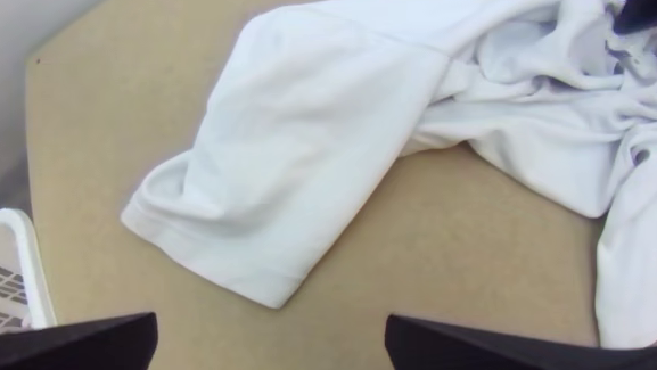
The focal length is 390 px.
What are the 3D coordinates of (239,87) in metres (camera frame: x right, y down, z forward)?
(-0.058, -0.067, 0.254)

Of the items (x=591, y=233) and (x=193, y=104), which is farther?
(x=193, y=104)

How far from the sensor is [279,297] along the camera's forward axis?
246mm

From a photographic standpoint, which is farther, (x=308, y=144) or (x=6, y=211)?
(x=6, y=211)

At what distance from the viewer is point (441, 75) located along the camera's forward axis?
0.24 meters

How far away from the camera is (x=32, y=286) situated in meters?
0.26

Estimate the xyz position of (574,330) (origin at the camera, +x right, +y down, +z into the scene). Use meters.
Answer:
(0.174, 0.092, 0.219)

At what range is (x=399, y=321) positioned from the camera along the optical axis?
0.331ft

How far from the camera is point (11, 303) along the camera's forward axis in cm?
39.2

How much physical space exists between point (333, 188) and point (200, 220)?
3.58 inches

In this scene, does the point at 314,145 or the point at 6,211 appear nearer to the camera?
the point at 314,145

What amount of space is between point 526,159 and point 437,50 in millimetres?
99

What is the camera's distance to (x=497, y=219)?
0.25m

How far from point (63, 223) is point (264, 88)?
8.71 inches

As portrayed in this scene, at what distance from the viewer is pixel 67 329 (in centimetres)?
6.3

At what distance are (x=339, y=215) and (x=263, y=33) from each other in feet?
0.46

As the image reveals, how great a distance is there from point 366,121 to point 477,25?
11.1 cm

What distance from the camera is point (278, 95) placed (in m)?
0.25

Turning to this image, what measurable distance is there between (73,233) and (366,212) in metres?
0.25

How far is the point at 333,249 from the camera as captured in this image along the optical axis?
25.9 centimetres

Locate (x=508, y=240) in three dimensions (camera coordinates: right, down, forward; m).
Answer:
(0.124, 0.035, 0.248)
